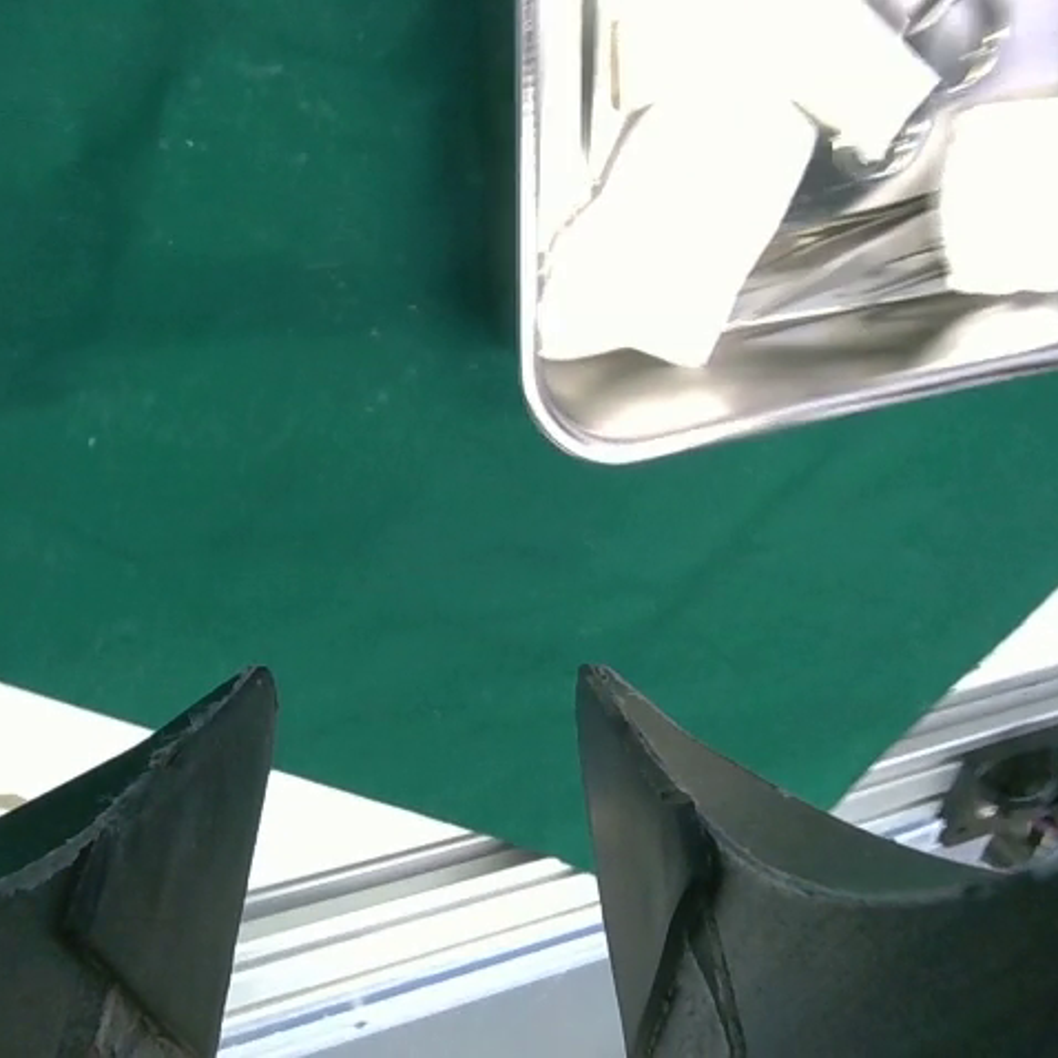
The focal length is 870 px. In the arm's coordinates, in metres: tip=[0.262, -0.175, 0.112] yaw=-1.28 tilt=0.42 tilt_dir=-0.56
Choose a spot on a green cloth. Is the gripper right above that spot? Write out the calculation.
Green cloth: pixel (138, 410)
Spot straight below the gripper: (319, 434)
Gap right in the image ≈ -0.043 m
Gap up in the image ≈ 0.013 m
Image right, in the arm's axes = (cos(yaw), sin(yaw)) = (cos(-1.28), sin(-1.28)) = (0.287, -0.958)
Image up, in the arm's axes = (-sin(yaw), cos(yaw)) = (0.958, 0.287)
Move = gap right × image right + gap up × image up = -0.043 × (0.287, -0.958) + 0.013 × (0.958, 0.287) = (0.000, 0.045) m
Target = tip + move = (0.262, -0.175) + (0.000, 0.045) = (0.262, -0.130) m
Distance to move = √(0.000² + 0.045²) = 0.045 m
Lined up (within 0.02 m)? 0.045 ≥ 0.02, so no
